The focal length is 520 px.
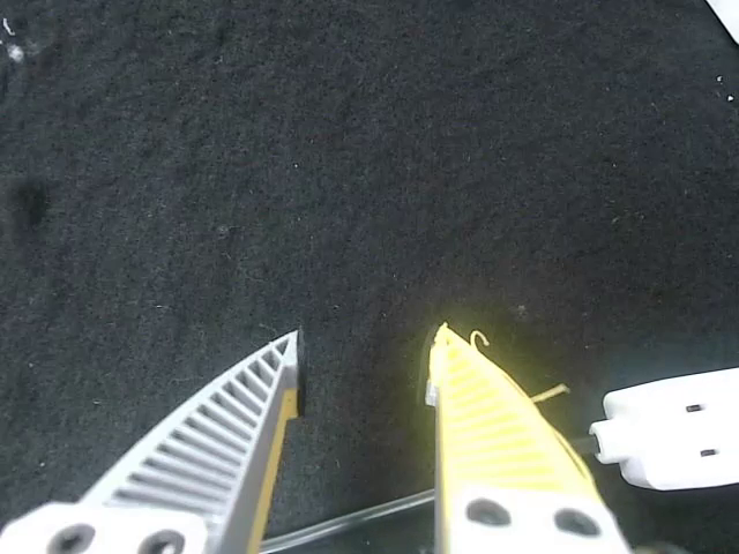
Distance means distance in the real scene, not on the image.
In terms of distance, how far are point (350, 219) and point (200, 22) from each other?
0.361 ft

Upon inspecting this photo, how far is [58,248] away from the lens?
18.8 centimetres

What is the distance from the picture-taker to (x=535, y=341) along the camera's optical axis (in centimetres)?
17.3

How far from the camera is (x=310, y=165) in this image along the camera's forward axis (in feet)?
0.643

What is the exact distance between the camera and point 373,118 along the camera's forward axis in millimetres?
202

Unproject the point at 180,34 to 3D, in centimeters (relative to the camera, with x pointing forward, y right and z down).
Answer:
(21.8, -7.3, -9.6)

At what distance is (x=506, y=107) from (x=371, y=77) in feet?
0.176

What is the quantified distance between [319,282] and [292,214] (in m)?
0.028

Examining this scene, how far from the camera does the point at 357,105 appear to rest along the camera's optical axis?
0.669 ft

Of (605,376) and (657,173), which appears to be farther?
(657,173)

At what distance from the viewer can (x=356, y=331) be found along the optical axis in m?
0.175

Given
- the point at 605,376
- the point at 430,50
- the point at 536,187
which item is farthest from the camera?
the point at 430,50

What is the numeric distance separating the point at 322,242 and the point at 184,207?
0.174 ft

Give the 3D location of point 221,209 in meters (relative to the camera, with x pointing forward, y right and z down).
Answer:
(0.191, -0.049, -0.021)

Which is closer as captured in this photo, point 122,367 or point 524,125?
point 122,367

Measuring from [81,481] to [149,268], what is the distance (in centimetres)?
7.0

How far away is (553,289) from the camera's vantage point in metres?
0.179

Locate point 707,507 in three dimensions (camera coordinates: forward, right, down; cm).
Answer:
(15.6, 10.5, 7.1)

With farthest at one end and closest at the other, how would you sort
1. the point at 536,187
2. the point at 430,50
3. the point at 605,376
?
1. the point at 430,50
2. the point at 536,187
3. the point at 605,376

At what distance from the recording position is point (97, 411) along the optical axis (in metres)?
0.169

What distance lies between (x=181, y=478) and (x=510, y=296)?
5.03 inches

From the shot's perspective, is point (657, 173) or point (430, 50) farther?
point (430, 50)

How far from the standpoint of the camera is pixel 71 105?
20.7 cm
